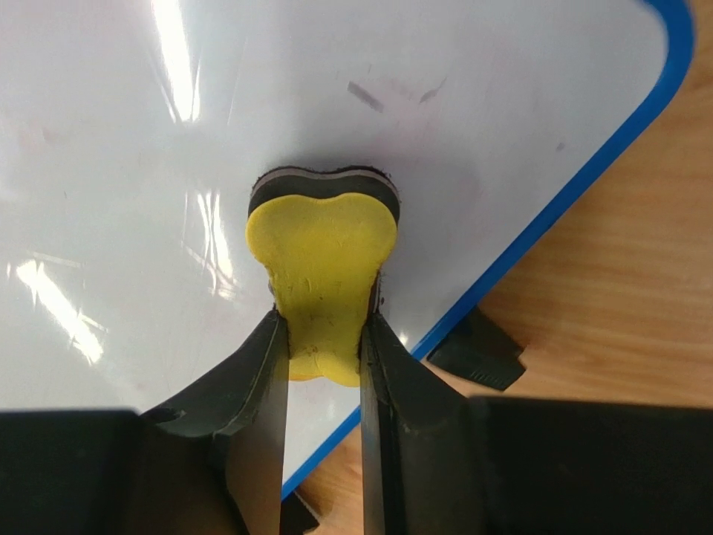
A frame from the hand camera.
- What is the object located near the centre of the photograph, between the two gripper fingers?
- It is a yellow whiteboard eraser with a dark layered base.
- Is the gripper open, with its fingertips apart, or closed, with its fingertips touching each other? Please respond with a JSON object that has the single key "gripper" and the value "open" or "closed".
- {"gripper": "open"}
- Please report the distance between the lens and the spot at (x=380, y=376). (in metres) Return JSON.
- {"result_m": 0.095}
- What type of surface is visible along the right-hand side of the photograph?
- A light brown wood-grain surface.
